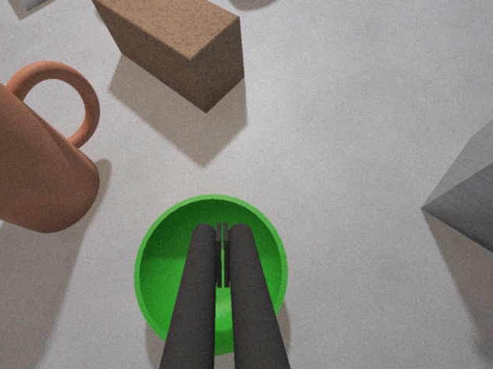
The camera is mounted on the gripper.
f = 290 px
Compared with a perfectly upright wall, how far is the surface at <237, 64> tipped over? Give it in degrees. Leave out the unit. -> 0
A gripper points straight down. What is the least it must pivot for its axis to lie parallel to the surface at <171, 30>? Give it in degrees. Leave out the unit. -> 90
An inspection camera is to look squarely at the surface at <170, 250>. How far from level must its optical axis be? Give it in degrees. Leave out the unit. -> 41
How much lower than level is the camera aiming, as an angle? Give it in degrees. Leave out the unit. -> 67
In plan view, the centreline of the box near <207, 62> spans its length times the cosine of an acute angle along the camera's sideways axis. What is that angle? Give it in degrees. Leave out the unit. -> 41
